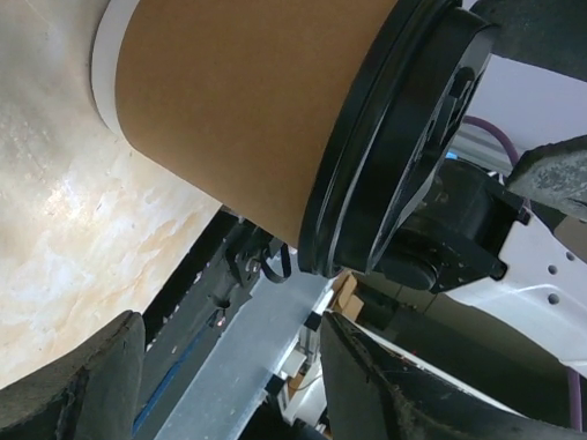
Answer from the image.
**How far forward must the end effector still travel before its fingertips draw level with the brown paper coffee cup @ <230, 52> (cm)? No need to be exact. Just the number.**
4

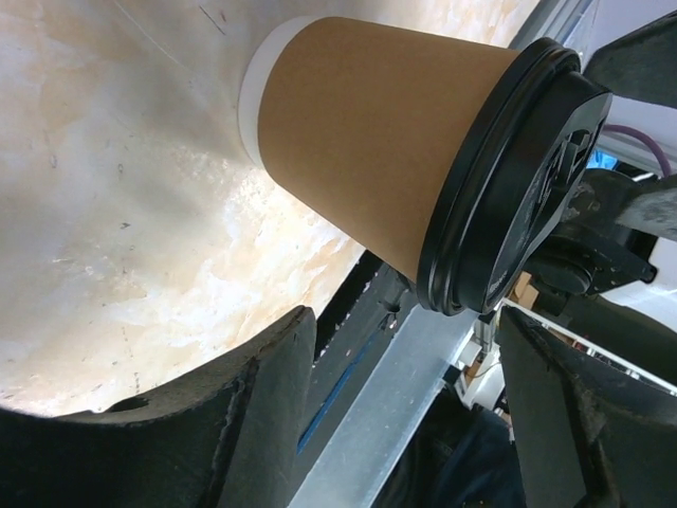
**How far forward must the end effector still travel before its fingertips draw level with the brown paper coffee cup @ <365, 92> (cm)? No need to be exact. Just the number.**
3

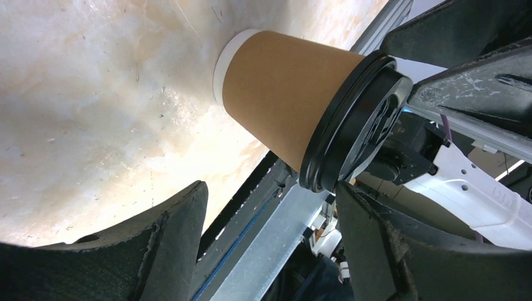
**How far forward must the end effector still travel before its fingertips draw level with the brown paper coffee cup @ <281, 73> (cm)? No need to be exact. Just the number.**
5

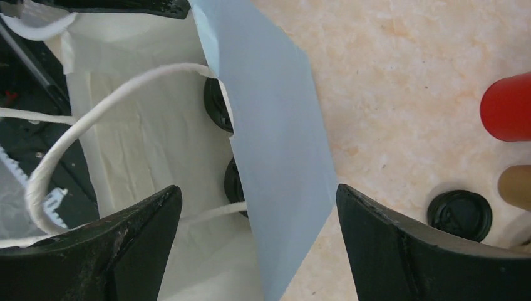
**How far forward must the end effector still travel before its fingertips draw level with the black lid @ <459, 212> (cm)? No need to be exact. Just the number.**
12

